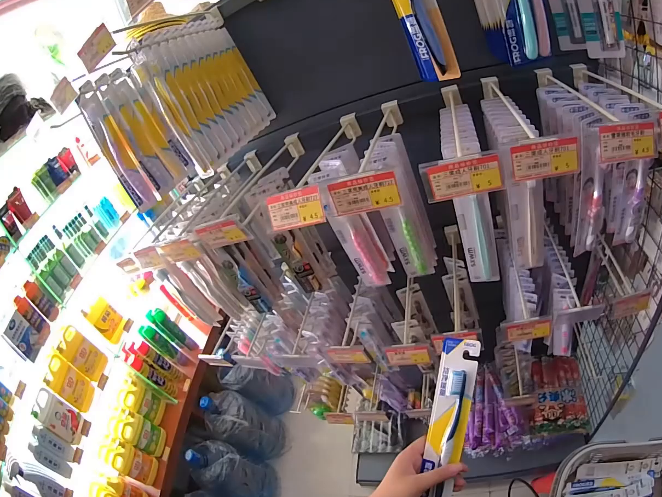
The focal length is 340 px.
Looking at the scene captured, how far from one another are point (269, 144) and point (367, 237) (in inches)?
11.46

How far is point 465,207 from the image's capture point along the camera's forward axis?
42.3 cm

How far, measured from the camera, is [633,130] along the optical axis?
211 mm

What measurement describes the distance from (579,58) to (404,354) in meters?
0.60

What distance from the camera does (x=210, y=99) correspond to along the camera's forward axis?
0.46 metres

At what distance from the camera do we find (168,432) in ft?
3.93

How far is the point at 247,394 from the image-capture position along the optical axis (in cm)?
144.6

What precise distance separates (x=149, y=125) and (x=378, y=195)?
413mm

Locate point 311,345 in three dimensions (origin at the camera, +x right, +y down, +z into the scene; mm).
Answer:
(-44, 196, 665)

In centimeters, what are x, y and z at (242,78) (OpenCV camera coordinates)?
(-17.1, -29.6, 53.2)

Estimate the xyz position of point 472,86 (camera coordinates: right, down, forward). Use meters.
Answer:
(0.223, -0.273, 0.476)

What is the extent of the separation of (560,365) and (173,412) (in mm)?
1576

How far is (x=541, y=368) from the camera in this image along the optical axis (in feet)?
3.00

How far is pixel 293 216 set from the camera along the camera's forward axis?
1.195ft

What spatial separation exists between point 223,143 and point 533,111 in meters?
0.50

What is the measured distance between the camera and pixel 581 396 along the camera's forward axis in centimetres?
77.2

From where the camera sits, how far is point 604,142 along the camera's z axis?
0.23 meters

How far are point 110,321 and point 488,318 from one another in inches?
58.03
